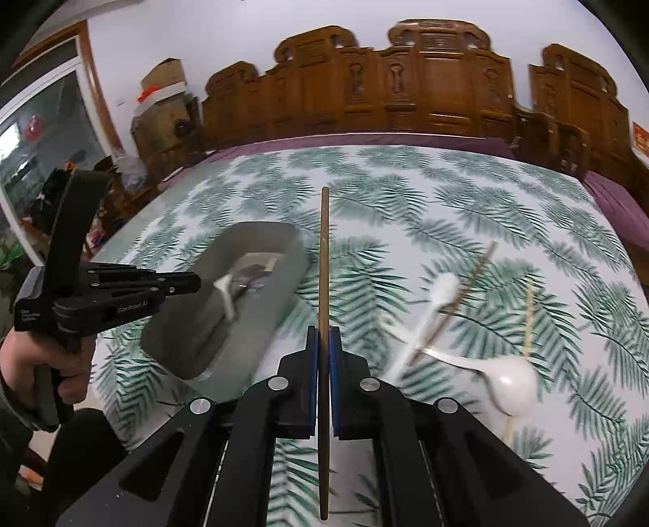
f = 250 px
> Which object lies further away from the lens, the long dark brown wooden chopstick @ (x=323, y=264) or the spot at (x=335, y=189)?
The spot at (x=335, y=189).
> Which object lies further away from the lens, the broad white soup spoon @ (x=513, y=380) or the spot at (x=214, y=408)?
The broad white soup spoon @ (x=513, y=380).
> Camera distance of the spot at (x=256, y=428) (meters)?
0.058 meters.
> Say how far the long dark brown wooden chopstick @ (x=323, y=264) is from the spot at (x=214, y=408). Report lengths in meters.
0.100 meters.
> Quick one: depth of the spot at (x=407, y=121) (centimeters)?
102.8 centimeters.
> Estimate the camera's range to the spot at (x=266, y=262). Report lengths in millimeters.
332 millimeters.
